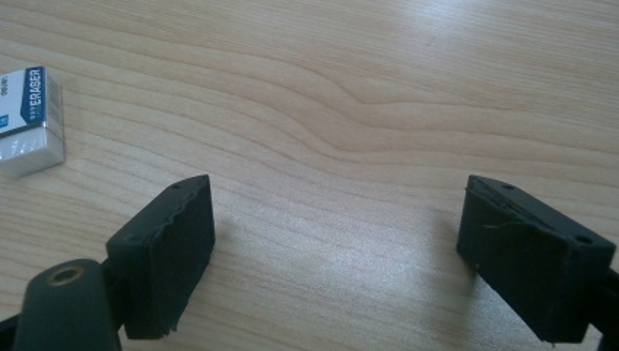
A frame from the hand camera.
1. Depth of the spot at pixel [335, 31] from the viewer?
0.150 m
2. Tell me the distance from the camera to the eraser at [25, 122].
0.111 m
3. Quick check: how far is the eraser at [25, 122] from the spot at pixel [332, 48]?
0.122 m
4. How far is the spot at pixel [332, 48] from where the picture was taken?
0.144 m
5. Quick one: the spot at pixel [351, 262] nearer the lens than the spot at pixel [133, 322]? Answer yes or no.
no
